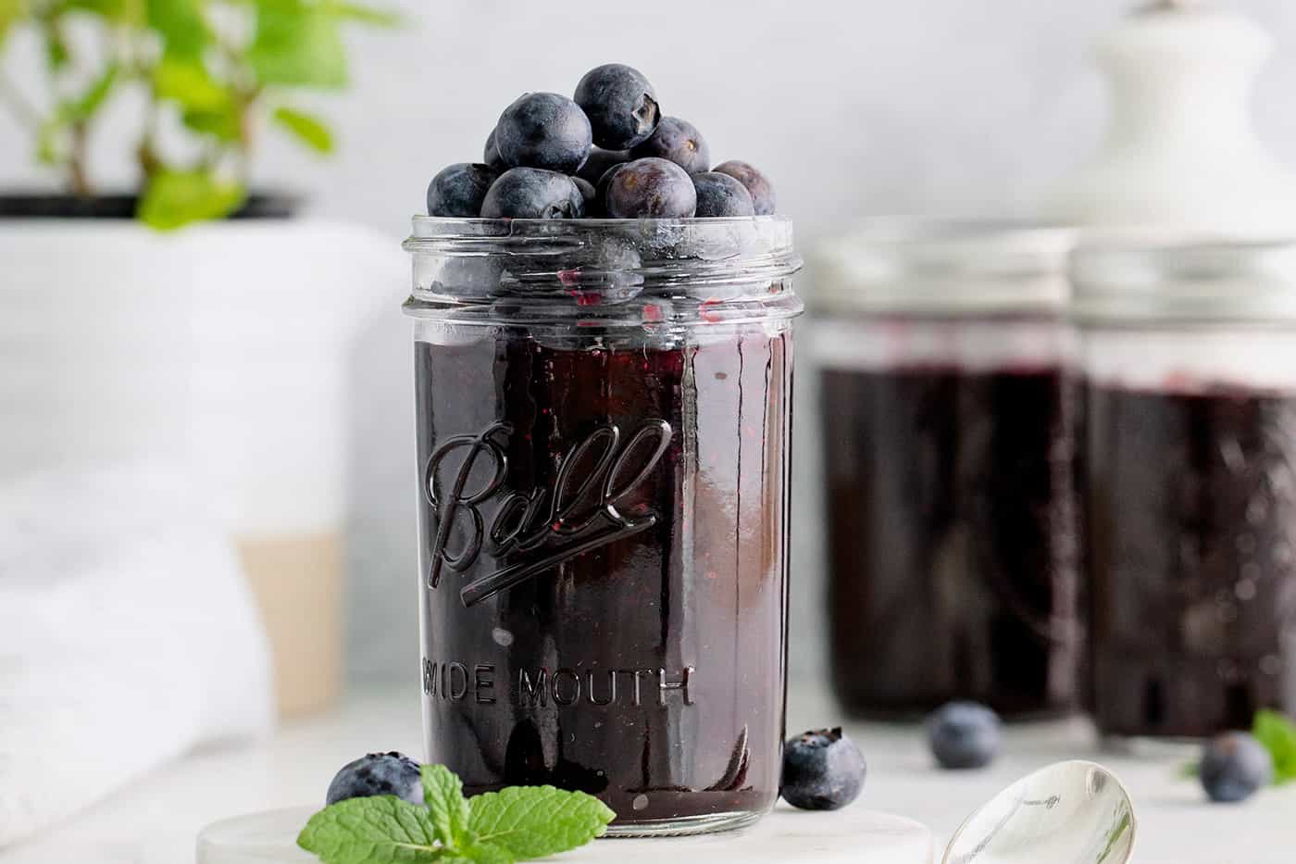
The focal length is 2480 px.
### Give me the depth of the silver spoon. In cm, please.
50.1 cm

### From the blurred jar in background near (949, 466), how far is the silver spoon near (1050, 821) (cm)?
20.2 cm

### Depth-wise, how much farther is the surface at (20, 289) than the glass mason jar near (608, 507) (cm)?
21.8 cm

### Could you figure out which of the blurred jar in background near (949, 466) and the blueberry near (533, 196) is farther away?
the blurred jar in background

